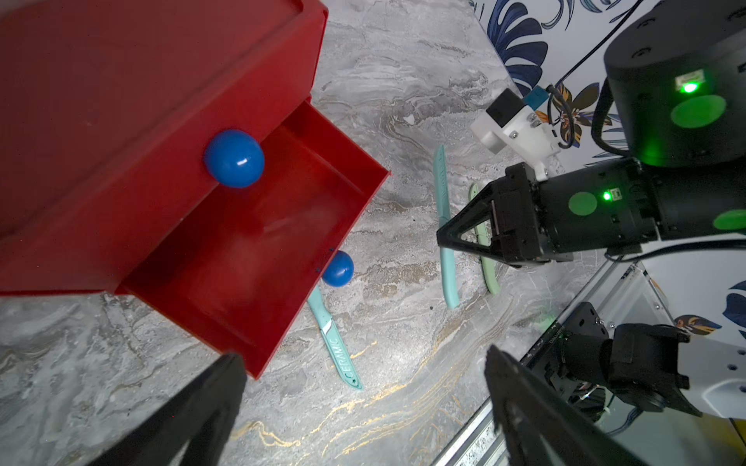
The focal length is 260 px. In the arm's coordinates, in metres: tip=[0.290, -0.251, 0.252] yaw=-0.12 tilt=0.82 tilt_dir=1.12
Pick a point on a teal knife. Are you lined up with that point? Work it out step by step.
Teal knife: at (332, 338)
Where the gripper would land, going straight down: (300, 324)
Offset right in the image ≈ 0.038 m
Offset up in the image ≈ -0.016 m
Image right, in the arm's axes = (cos(yaw), sin(yaw)) = (cos(-0.12), sin(-0.12)) = (0.993, -0.120)
Image up, in the arm's axes = (-sin(yaw), cos(yaw)) = (0.120, 0.993)
Move = offset right · image right + offset up · image up = 0.038 · (0.993, -0.120) + (-0.016) · (0.120, 0.993) = (0.036, -0.020) m
Goal = tip + move = (0.290, -0.251) + (0.036, -0.020) = (0.326, -0.271) m
Distance to move = √(0.036² + (-0.020)²) = 0.041 m
Lined up (within 0.02 m)? 0.041 ≥ 0.02, so no
